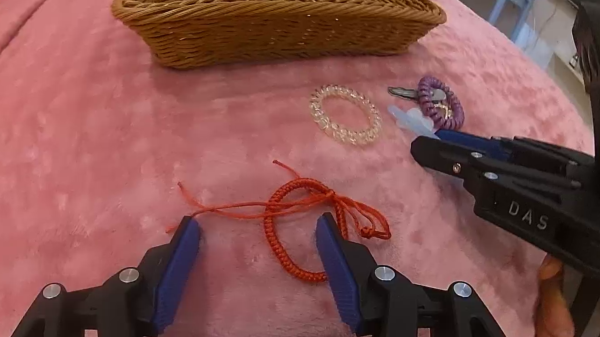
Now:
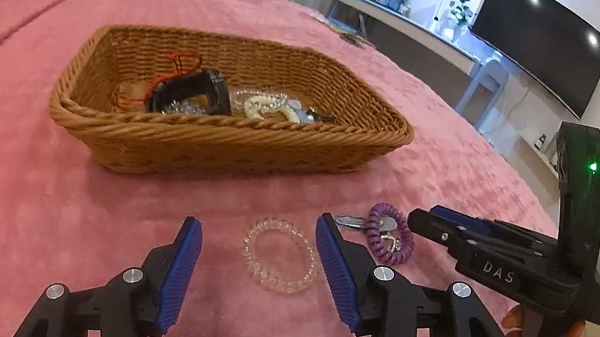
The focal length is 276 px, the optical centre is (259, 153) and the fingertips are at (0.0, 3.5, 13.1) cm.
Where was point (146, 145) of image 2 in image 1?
[209, 27]
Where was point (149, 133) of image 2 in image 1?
[212, 10]
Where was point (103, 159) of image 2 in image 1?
[165, 59]
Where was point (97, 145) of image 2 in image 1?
[161, 35]
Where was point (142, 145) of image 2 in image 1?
[205, 28]
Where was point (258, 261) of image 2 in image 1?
[327, 117]
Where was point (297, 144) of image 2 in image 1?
[344, 14]
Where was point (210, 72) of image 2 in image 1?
out of view
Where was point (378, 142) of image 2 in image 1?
[415, 16]
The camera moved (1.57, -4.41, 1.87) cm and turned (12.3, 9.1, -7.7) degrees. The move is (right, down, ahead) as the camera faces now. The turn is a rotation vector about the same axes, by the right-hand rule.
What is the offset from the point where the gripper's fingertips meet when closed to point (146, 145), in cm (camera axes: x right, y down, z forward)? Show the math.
In image 1: (209, 27)
Lens distortion: too large to triangulate
Depth ≈ 14.8 cm
Right of the camera ≈ -6.4 cm
Down from the camera ≈ -0.5 cm
From the fingertips = (right, down, depth) - fingertips = (-6.4, -0.5, 14.8) - (0.0, 3.5, 13.1) = (-6.4, -4.0, 1.7) cm
If I closed now, would that point be between the fingertips? no
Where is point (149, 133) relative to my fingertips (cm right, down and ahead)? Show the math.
In image 1: (212, 10)
Lens distortion: too large to triangulate
Depth ≈ 13.0 cm
Right of the camera ≈ -5.5 cm
Down from the camera ≈ -1.0 cm
From the fingertips = (right, down, depth) - fingertips = (-5.5, -1.0, 13.0) - (0.0, 3.5, 13.1) = (-5.5, -4.5, -0.1) cm
If I closed now, would that point be between the fingertips? no
